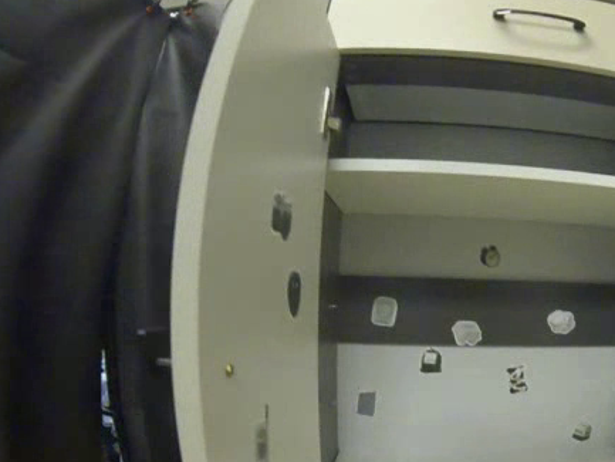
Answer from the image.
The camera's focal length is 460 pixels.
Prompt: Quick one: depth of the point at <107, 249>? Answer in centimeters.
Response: 76.6

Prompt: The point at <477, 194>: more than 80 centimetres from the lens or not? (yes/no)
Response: No.

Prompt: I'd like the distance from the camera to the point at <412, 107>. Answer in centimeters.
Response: 63.5

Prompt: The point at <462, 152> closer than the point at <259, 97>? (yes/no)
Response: No.

